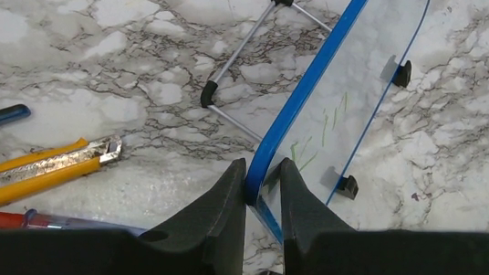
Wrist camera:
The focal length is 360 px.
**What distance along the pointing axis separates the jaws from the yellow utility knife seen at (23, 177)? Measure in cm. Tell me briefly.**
6.3 cm.

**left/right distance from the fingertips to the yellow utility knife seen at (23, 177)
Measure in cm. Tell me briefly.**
Best guess: 19.3 cm left.

